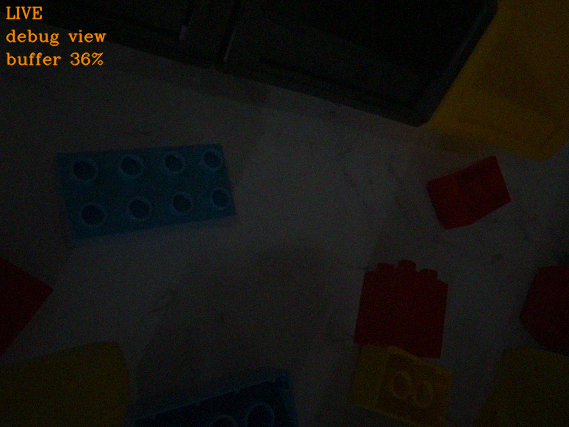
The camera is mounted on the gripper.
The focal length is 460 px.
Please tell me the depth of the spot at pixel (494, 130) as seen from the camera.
27.0cm
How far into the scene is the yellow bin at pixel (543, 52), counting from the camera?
30.9cm
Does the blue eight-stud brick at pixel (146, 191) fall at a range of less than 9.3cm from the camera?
no
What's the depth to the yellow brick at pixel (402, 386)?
22.0cm
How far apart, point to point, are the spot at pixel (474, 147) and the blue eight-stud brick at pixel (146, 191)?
23.4cm
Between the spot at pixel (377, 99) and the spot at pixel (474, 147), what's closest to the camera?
the spot at pixel (377, 99)
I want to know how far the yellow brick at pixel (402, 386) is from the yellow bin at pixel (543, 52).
24.7cm
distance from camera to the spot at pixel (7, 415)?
6.6cm
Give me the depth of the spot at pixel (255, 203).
22.0cm
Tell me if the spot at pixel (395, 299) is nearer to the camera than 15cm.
no
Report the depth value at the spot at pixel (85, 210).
16.3cm
